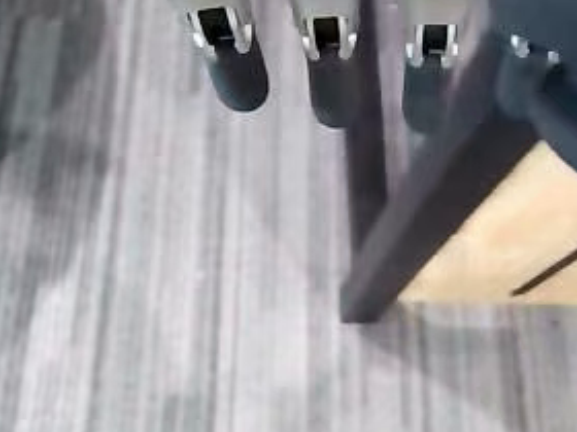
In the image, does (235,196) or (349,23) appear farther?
(235,196)

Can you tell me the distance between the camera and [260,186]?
644mm

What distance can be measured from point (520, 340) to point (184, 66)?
0.450 metres

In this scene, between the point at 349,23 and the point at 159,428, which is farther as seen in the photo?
the point at 159,428

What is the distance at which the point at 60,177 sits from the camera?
63.7 cm

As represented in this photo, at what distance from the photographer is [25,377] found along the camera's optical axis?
22.08 inches

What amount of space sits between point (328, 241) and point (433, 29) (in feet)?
1.522

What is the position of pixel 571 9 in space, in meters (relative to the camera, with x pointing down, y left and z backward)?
(-0.018, -0.025, -0.053)

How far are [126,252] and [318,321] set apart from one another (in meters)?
0.189

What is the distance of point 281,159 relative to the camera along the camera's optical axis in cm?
65.8

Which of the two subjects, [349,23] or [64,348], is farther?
[64,348]

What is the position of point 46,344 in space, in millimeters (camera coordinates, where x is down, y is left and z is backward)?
(114, 205, -573)

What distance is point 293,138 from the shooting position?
668 mm

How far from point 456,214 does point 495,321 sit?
27.8 centimetres

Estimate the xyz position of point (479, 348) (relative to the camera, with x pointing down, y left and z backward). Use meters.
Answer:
(0.131, -0.188, -0.581)

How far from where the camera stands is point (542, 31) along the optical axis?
5.8 cm

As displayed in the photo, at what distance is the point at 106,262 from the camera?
605 millimetres

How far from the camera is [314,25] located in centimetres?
16.8

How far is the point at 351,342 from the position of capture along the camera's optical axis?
581 millimetres

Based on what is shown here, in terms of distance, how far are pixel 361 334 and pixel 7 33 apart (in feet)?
1.517

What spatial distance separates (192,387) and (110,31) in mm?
383
